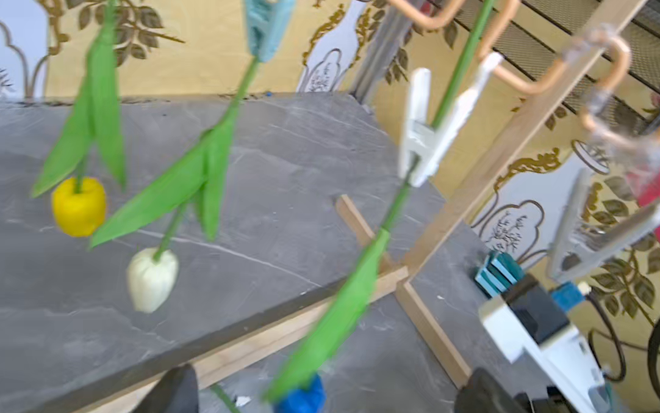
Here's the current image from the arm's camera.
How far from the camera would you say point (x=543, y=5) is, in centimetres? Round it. around 62 centimetres
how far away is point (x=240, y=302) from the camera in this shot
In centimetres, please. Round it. around 45 centimetres
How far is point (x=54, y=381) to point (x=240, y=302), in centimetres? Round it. around 17 centimetres
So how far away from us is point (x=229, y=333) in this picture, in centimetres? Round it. around 42 centimetres
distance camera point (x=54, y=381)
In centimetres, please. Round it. around 33 centimetres
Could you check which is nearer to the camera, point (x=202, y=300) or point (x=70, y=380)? point (x=70, y=380)
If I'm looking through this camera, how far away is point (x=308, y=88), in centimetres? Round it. around 83 centimetres
